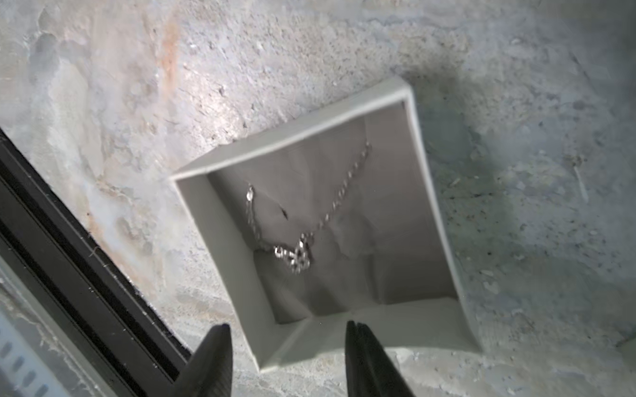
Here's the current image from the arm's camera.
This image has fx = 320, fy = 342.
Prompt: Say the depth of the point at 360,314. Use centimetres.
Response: The point at 360,314 sits about 14.0 cm away.

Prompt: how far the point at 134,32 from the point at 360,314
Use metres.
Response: About 0.145 m.

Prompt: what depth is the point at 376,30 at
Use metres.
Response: I'd estimate 0.107 m.

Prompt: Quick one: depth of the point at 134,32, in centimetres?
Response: The camera is 12.0 cm from the point at 134,32.

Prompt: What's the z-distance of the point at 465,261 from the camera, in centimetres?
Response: It's 12.5 cm away.

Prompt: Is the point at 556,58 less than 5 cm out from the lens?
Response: No.

